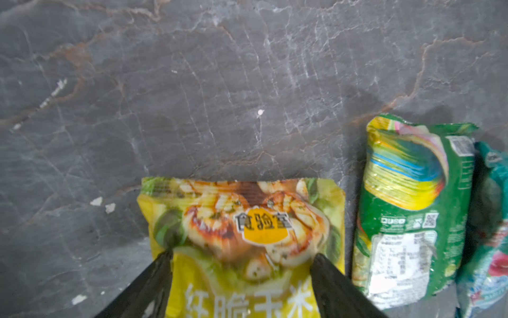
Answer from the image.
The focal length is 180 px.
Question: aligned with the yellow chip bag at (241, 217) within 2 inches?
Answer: yes

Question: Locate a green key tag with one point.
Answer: This photo doesn't show any green key tag.

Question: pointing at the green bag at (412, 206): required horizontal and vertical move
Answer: 4.9 inches to the right, then 0.0 inches up

